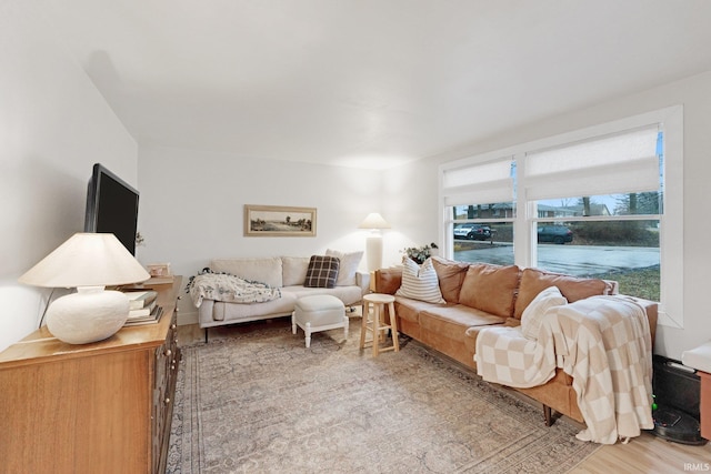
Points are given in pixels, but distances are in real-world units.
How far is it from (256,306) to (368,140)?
2.42 m

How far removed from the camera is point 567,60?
79.7 inches

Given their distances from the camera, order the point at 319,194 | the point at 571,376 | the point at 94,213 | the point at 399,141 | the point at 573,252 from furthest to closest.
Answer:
the point at 319,194 → the point at 399,141 → the point at 573,252 → the point at 571,376 → the point at 94,213

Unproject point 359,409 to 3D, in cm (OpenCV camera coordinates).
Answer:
(3, 122, 224)

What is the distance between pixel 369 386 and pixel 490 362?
0.95 meters

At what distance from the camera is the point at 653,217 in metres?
2.51

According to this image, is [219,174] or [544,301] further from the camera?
[219,174]

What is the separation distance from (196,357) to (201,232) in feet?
6.13

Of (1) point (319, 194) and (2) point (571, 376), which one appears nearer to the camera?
(2) point (571, 376)

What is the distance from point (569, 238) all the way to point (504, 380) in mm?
1738

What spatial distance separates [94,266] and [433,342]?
2.62 meters

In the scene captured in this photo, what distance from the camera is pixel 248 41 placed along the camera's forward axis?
6.04ft

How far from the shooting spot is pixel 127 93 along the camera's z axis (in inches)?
99.6

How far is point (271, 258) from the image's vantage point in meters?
4.70

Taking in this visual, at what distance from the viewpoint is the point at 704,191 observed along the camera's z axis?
7.21 ft

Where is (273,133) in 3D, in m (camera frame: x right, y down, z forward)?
(-0.93, -1.17, 3.59)

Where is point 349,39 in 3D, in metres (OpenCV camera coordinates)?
(-0.03, -1.13, 1.81)

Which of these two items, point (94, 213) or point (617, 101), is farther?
point (617, 101)

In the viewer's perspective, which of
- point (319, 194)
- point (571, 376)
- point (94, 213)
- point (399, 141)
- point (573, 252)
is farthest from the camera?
point (319, 194)

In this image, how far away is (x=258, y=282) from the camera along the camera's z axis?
14.1 ft

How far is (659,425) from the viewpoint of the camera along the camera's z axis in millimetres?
1958

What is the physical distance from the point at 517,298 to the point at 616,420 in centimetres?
119

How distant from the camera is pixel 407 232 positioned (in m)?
5.07
